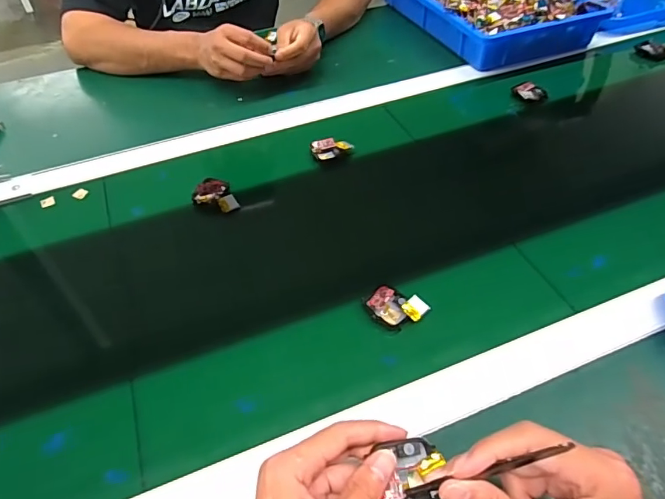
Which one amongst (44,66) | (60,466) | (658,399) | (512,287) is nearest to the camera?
(60,466)

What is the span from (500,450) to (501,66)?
25.29 inches

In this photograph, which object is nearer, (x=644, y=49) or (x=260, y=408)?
(x=260, y=408)

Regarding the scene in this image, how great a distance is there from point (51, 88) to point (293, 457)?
74.1cm

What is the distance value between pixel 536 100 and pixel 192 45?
520mm

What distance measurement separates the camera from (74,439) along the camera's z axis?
377 mm

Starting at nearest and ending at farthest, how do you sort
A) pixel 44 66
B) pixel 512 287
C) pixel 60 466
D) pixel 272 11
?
pixel 60 466
pixel 512 287
pixel 272 11
pixel 44 66

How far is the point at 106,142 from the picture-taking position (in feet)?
2.169

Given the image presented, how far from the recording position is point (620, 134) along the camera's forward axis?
187.9 centimetres

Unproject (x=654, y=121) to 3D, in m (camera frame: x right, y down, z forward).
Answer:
(1.181, -0.478, 1.776)

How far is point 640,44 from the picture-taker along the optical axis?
2.569 feet

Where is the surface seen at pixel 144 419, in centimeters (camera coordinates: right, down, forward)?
(-15.9, 14.1, 38.4)

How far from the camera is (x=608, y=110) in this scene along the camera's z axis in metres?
1.896

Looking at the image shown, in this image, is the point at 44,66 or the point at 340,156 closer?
the point at 340,156

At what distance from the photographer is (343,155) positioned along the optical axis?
607 mm

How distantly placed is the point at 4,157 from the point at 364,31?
2.094 feet

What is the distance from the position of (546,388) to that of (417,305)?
123 millimetres

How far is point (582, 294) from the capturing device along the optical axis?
47.5cm

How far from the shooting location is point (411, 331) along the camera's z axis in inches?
17.42

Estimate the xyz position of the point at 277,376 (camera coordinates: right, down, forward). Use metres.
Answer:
(-0.050, 0.109, 0.405)

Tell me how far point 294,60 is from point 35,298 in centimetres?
53.1

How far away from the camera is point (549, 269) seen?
0.495m

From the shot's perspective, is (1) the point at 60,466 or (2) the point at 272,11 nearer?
(1) the point at 60,466
